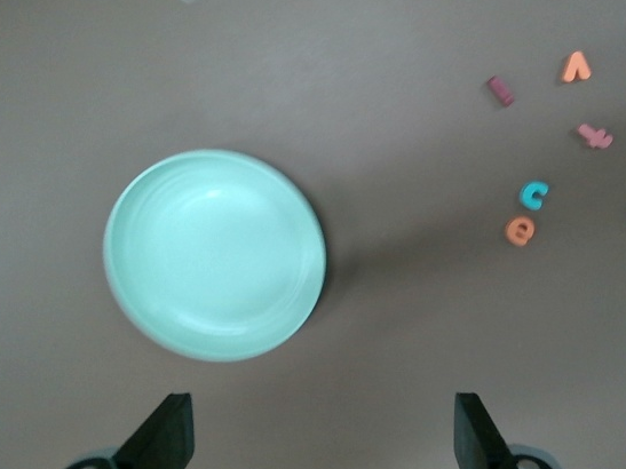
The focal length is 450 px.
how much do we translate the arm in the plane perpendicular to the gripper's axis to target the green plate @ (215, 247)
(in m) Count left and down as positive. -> (0.118, -0.028)
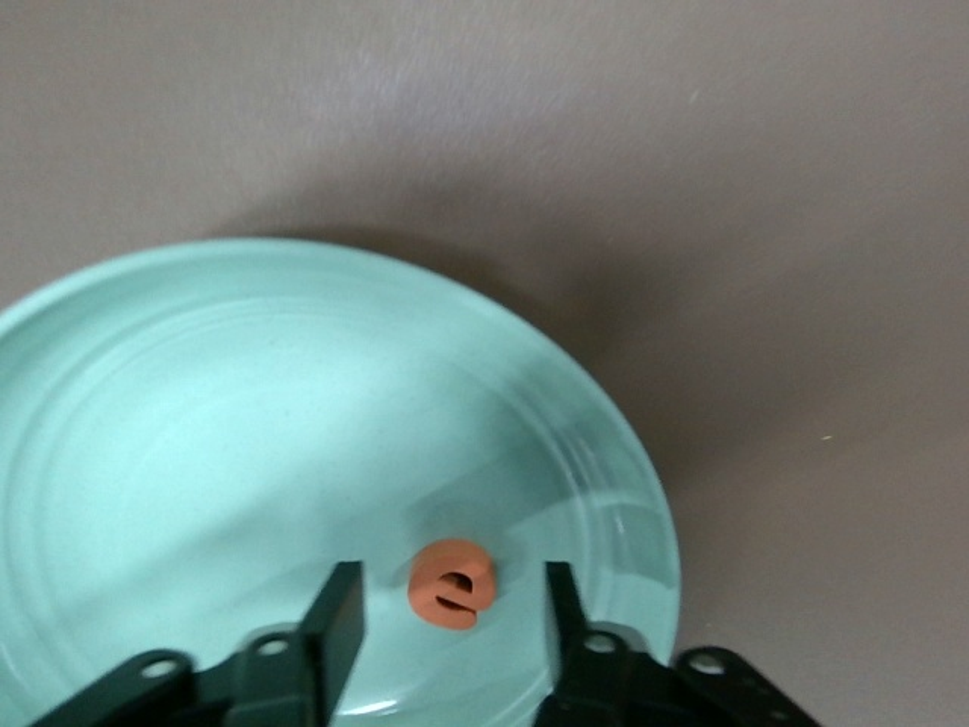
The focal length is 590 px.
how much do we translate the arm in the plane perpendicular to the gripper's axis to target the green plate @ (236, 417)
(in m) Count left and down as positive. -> (0.052, -0.052)
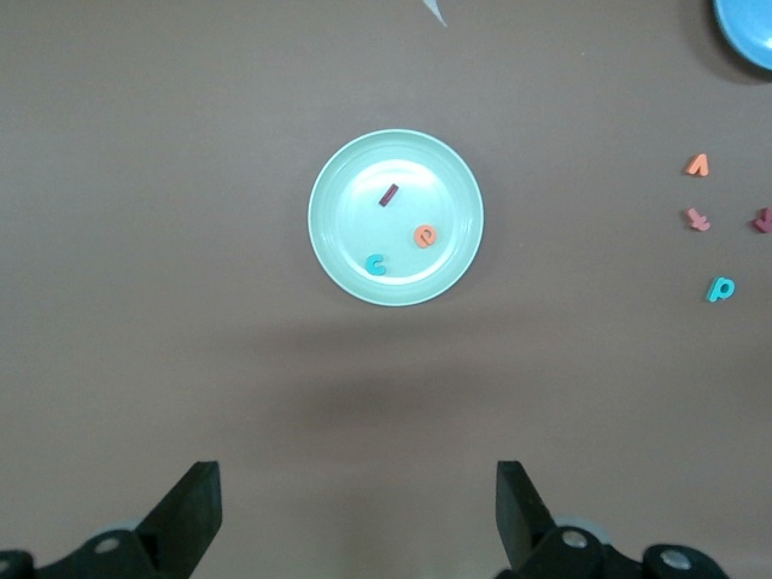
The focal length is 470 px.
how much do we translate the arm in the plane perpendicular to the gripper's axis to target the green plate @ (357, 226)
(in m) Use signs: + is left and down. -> (0.028, -0.108)
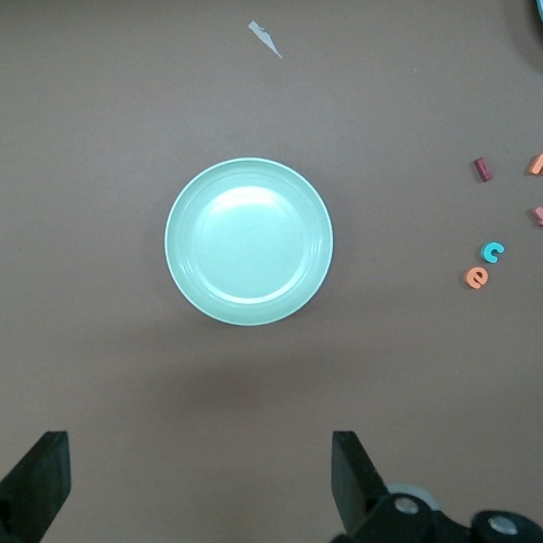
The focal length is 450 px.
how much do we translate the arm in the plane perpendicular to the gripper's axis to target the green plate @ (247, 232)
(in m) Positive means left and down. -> (-0.031, -0.077)
